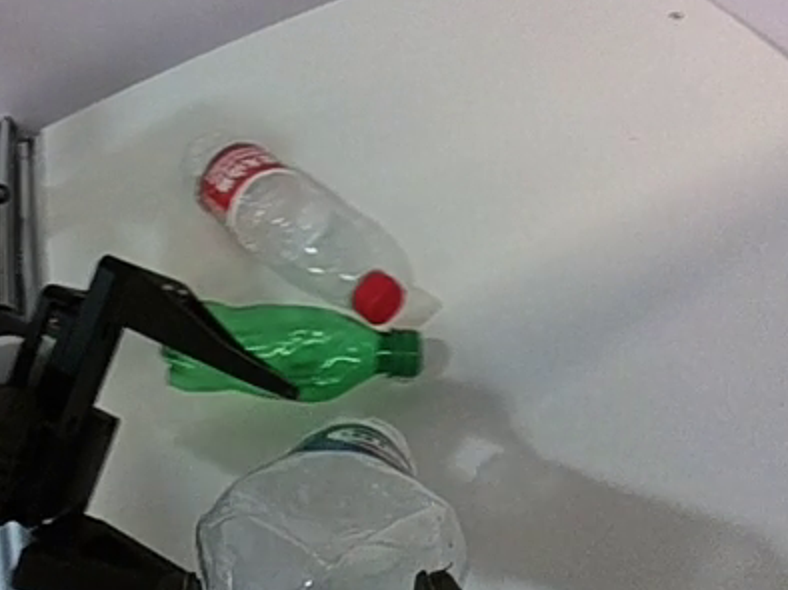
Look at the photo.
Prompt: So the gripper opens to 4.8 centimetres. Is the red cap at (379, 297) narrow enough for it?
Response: Yes

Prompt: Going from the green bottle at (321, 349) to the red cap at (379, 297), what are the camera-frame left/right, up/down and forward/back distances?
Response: Right: 3.6 centimetres, then up: 3.1 centimetres, then forward: 0.8 centimetres

